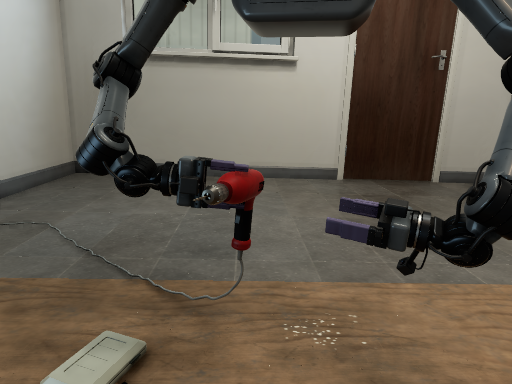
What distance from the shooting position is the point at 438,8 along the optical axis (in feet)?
8.582

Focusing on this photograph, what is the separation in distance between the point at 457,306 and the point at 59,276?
1.210m

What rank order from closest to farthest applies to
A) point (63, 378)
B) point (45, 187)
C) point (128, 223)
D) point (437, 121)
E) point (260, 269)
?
point (63, 378), point (260, 269), point (128, 223), point (45, 187), point (437, 121)

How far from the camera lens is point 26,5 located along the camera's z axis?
7.035 ft

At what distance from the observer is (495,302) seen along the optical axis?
98.1 centimetres

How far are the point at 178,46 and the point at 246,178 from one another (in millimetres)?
4158

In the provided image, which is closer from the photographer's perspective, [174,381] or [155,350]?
[174,381]

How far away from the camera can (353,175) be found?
289.7 centimetres

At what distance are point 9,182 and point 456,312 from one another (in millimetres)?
2343

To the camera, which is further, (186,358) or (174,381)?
(186,358)

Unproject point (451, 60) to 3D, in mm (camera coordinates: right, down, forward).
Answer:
(1582, -1064, 2698)

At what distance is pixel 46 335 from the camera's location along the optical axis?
2.538ft

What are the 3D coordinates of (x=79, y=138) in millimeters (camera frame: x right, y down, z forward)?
(-1454, -441, 2747)

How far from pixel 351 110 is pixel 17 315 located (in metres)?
2.578

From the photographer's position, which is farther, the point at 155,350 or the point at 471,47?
the point at 471,47

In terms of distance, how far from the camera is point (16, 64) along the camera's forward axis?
206.4 centimetres

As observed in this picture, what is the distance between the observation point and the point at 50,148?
96.44 inches

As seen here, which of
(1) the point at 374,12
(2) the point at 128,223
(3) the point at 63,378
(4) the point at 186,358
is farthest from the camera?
(1) the point at 374,12

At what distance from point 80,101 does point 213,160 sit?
2.515 m

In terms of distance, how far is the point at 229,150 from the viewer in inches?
110.64

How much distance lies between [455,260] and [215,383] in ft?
1.620

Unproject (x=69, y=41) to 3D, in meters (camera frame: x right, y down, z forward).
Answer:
(-1.442, -1.164, 2.579)

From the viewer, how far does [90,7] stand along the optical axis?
99.64 inches
